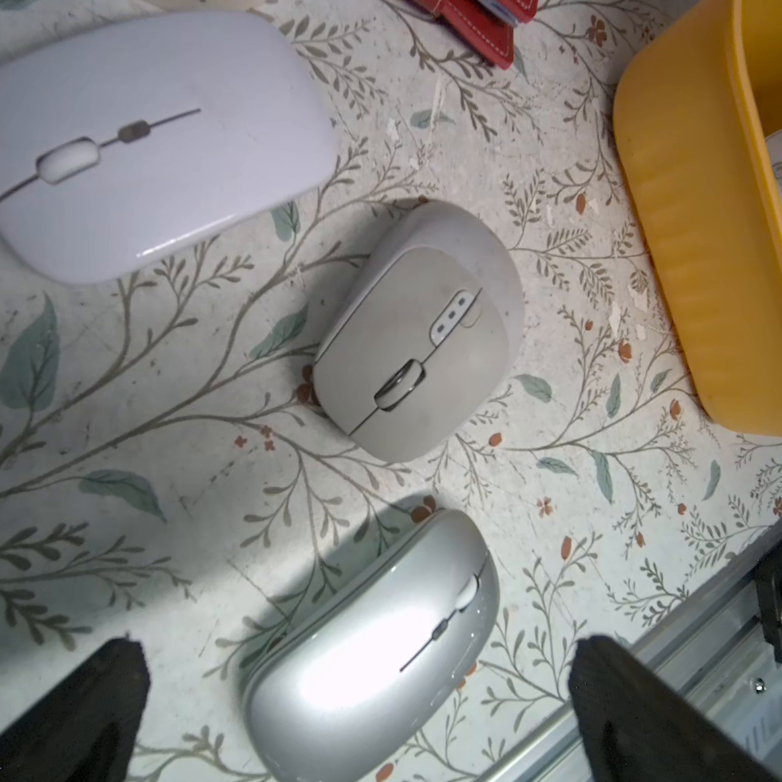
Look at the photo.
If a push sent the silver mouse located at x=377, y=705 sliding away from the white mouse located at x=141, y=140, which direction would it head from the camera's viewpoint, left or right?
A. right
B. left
A

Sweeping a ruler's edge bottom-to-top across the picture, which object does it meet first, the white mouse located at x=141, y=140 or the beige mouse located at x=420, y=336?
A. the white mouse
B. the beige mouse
B

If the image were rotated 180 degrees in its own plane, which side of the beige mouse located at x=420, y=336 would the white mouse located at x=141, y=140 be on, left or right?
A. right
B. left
A

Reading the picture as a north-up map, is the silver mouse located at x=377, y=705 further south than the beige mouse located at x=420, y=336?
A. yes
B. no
A

